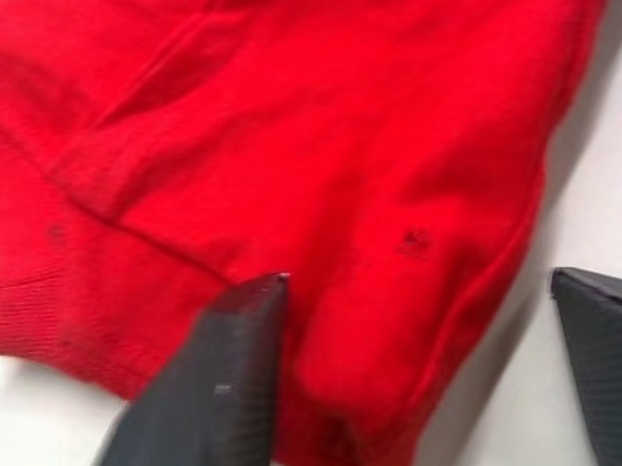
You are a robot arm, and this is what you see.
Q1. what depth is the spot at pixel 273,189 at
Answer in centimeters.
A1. About 10.8 cm.

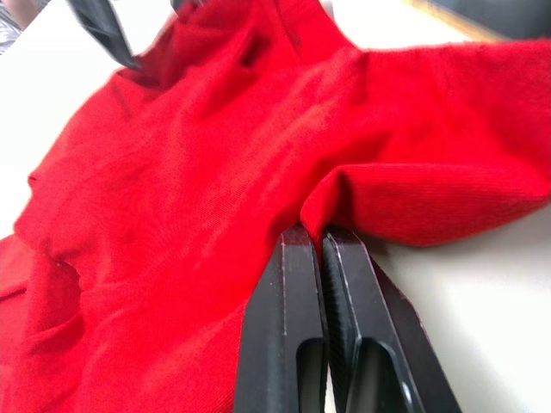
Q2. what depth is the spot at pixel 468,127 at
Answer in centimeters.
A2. About 8.9 cm.

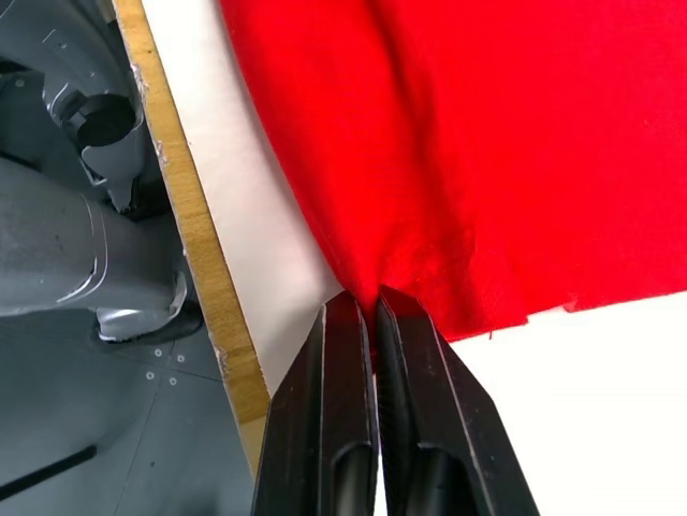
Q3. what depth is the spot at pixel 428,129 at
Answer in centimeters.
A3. About 11.3 cm.

